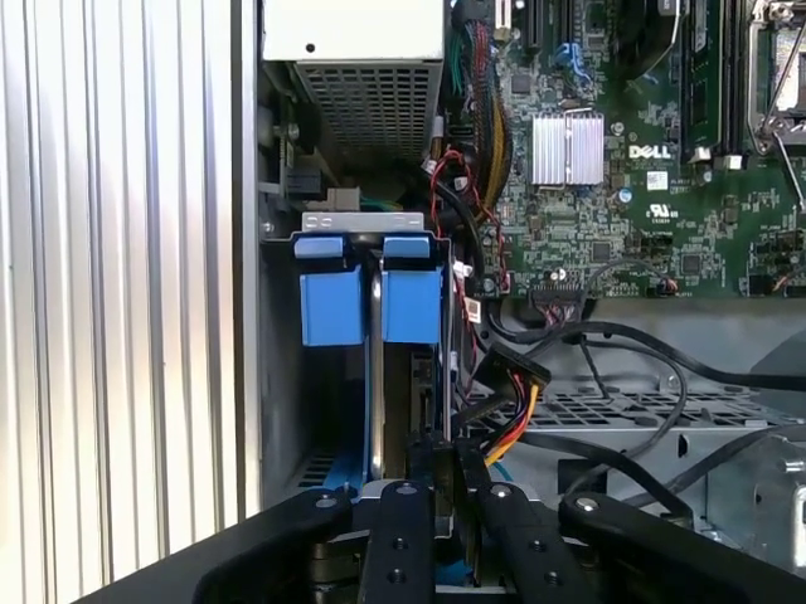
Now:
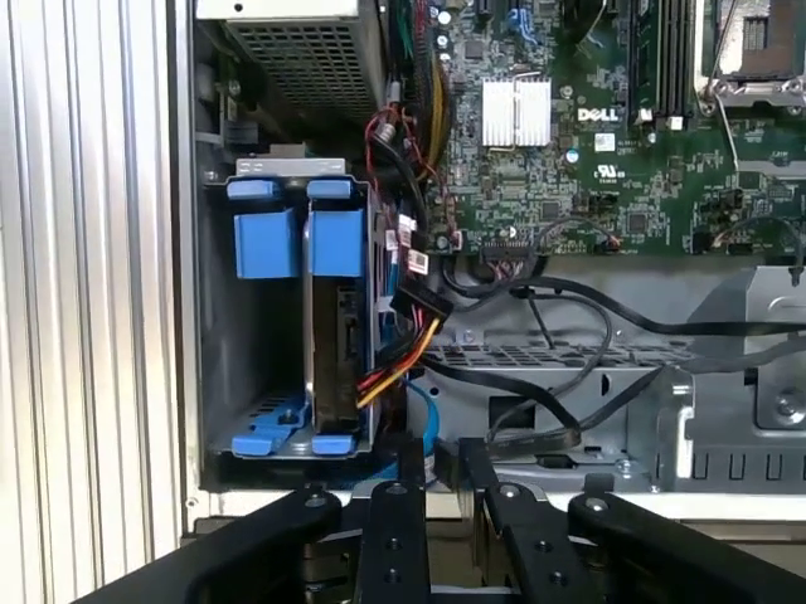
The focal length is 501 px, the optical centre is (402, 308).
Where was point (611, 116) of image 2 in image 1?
[663, 153]
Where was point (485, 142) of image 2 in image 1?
[534, 181]
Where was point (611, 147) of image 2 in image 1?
[664, 186]
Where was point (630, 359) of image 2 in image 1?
[702, 414]
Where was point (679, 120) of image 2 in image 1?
[737, 159]
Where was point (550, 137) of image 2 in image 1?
[603, 176]
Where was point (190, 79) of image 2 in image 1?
[255, 126]
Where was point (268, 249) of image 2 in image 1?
[337, 313]
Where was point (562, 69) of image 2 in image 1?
[612, 105]
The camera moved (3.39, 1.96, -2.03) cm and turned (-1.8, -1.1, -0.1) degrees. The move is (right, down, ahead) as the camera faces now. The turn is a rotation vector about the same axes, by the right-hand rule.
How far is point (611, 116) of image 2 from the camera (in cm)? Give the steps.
Same point in image 1: (663, 153)
Lens distortion: small
Corrected for the turn = (663, 153) rotated by (1.8, 1.1, 0.1) degrees = (678, 134)
Disparity in x = 678 - 611 = 67 px
Pixels from centre = 678 - 402 = 276 px
Depth = (focal length · move right - pixels from centre · move ahead) / disparity = (501 · 3.39 - 276 · (-2.03)) / 67 = (1698.39 - (-560.28)) / 67 = 2258.67 / 67 = 33.7 cm
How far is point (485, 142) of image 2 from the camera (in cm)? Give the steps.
Same point in image 1: (534, 181)
Lens distortion: small
Corrected for the turn = (534, 181) rotated by (1.8, 1.1, 0.1) degrees = (546, 164)
Disparity in x = 546 - 485 = 61 px
Pixels from centre = 546 - 402 = 144 px
Depth = (focal length · move right - pixels from centre · move ahead) / disparity = (501 · 3.39 - 144 · (-2.03)) / 61 = (1698.39 - (-292.32)) / 61 = 1990.71 / 61 = 32.6 cm
